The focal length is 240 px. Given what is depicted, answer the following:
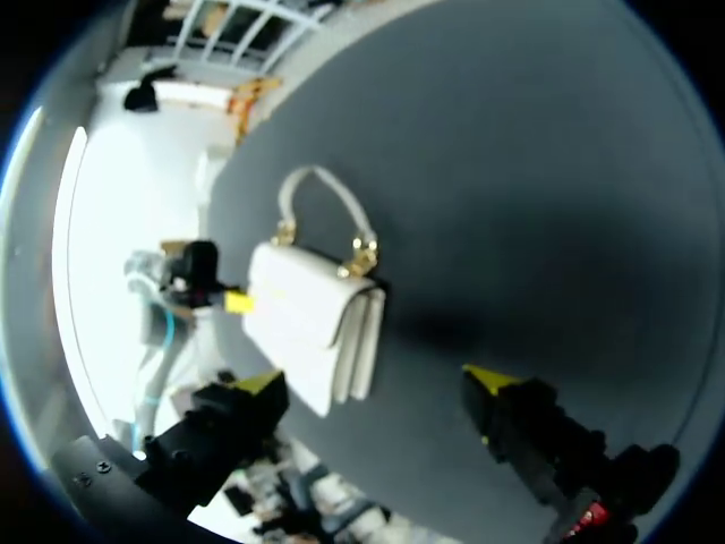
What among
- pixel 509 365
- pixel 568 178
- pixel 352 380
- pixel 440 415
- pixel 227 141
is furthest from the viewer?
pixel 227 141

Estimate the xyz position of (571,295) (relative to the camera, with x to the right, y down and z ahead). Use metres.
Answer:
(0.126, 0.009, 0.115)

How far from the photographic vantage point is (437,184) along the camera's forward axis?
0.173 m

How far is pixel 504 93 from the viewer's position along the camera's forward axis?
0.400 ft

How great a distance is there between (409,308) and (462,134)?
0.493 feet

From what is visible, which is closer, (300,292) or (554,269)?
(554,269)

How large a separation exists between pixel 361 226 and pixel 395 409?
0.182 metres

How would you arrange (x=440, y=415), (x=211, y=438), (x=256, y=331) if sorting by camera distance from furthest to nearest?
(x=256, y=331) > (x=440, y=415) > (x=211, y=438)

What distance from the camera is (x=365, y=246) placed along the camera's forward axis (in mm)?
216

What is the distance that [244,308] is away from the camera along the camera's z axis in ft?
0.965

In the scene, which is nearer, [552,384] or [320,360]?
[552,384]

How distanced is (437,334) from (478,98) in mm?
197

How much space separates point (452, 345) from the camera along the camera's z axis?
0.575 ft

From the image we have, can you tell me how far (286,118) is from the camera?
13.09 inches

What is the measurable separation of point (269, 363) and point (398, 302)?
1.112ft

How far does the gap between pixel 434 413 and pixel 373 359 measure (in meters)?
0.076

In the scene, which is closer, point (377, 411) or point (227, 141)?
point (377, 411)

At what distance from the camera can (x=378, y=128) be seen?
0.673ft

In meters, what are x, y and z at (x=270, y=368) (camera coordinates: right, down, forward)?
(-0.202, 0.171, 0.420)

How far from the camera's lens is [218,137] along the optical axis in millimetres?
2026

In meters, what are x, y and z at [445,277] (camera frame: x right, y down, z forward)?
(0.055, -0.003, 0.177)

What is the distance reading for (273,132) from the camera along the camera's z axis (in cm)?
36.3

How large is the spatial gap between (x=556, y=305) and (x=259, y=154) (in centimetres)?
52.5
